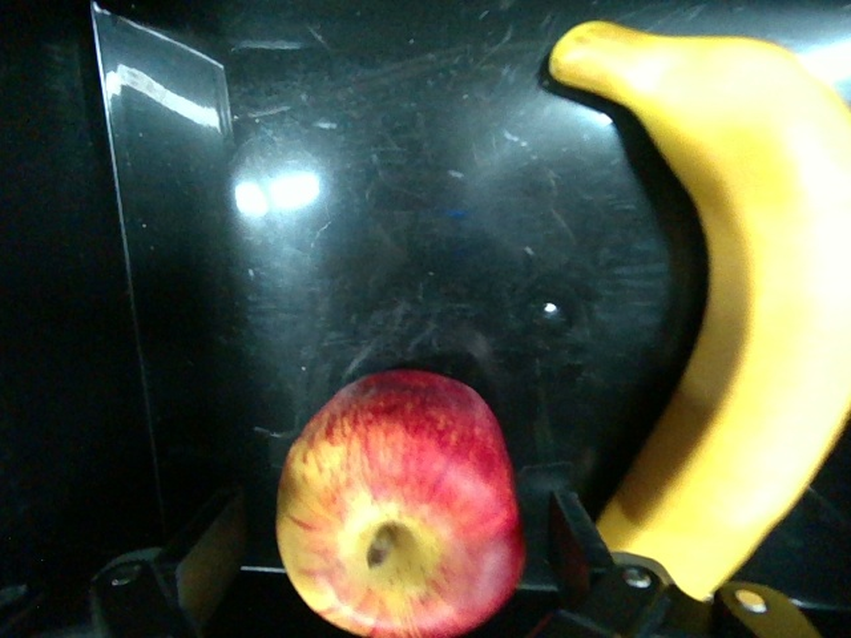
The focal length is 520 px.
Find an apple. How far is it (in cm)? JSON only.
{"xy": [399, 504], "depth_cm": 12.3}
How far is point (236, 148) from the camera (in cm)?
17.1
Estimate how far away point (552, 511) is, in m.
0.145
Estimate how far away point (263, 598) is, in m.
0.206
